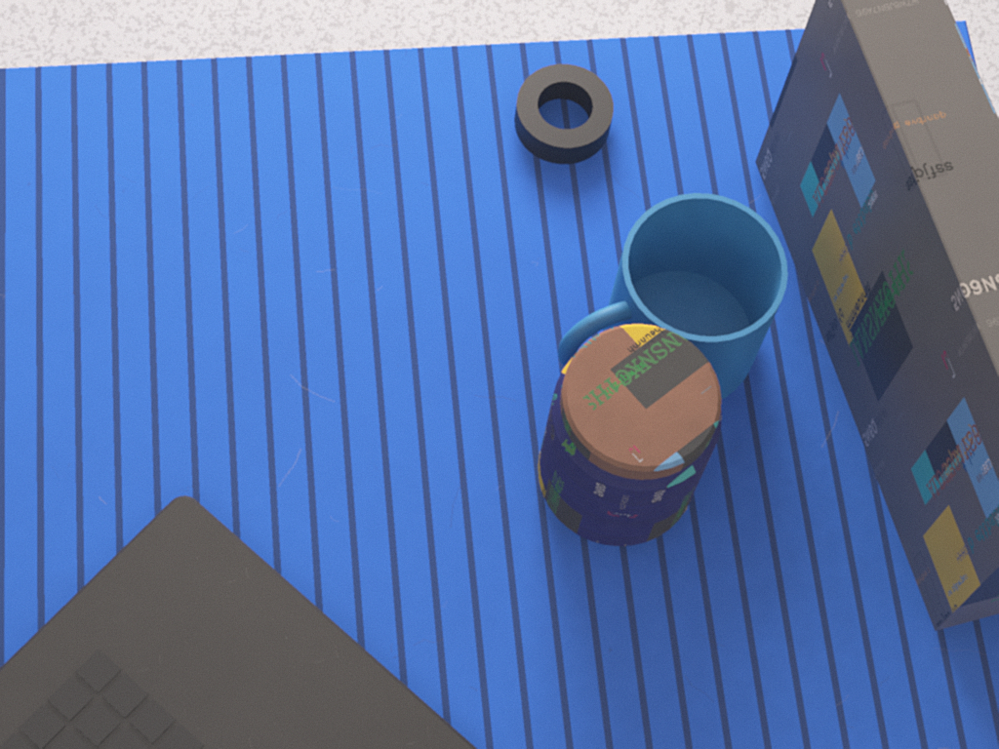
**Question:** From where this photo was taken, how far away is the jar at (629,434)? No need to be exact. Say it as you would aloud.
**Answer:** Thirty-six inches

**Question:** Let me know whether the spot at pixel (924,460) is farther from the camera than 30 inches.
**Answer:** Yep

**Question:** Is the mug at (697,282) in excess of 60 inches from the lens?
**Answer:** Nope

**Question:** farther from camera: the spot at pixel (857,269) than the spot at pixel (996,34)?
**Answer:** Nope

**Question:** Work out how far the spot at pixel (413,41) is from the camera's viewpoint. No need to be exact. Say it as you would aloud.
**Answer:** Seventy-five inches

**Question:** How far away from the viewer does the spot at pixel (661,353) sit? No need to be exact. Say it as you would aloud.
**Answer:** Thirty-six inches

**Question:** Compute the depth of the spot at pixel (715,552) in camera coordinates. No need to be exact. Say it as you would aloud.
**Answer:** Thirty-nine inches

